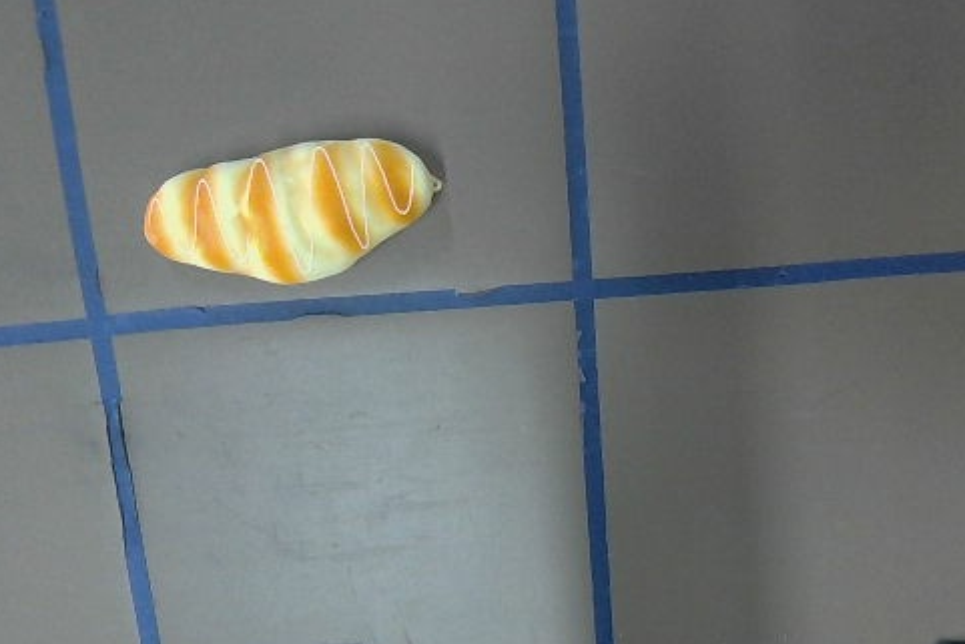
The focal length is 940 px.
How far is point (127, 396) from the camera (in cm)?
47.0
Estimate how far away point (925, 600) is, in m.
0.516
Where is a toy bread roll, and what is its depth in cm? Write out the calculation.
Pixel: (287, 209)
Edge pixels: (154, 249), (439, 180)
Span in the image = √((439 - 154)² + (249 - 180)²) = 293 px
True span ≈ 13.6 cm
Depth = focal length · true span / span in the image = 940 · 13.6 / 293 = 43.6 cm
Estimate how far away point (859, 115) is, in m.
0.458
